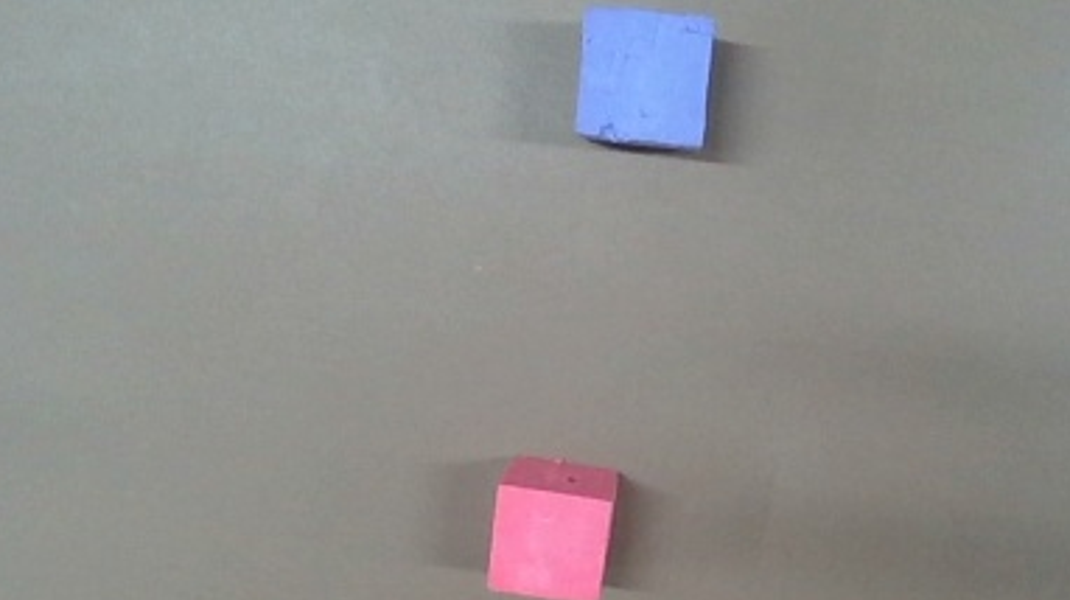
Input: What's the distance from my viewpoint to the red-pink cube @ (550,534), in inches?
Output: 22.4 inches
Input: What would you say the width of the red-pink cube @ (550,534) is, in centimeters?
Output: 6.3 centimeters
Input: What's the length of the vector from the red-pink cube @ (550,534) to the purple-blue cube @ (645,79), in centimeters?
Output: 23.1 centimeters
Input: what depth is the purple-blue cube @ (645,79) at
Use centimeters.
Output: 51.3 centimeters
